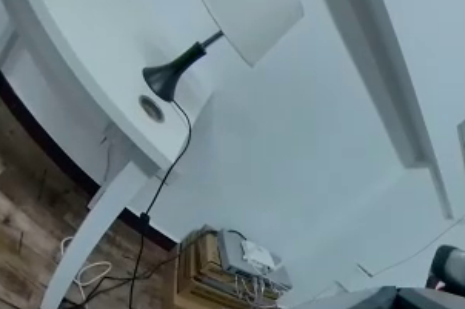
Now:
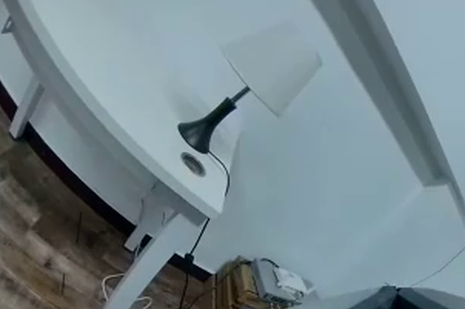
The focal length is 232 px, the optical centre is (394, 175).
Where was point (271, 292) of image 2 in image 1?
[236, 265]
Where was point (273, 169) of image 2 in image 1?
[246, 134]
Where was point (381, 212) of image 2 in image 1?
[357, 191]
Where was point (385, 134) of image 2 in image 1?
[368, 108]
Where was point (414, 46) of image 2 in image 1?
[407, 17]
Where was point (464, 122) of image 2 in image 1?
[451, 104]
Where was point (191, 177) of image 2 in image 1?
[148, 123]
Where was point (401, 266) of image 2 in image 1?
[375, 248]
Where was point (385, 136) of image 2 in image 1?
[368, 109]
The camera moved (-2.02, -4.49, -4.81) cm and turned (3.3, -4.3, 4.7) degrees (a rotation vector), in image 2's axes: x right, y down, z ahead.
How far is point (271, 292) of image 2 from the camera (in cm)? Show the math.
Match in image 1: (236, 265)
Lens distortion: too large to triangulate
Depth ≈ 89.2 cm
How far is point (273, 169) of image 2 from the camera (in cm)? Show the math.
Match in image 1: (246, 134)
Lens distortion: too large to triangulate
Depth ≈ 95.1 cm
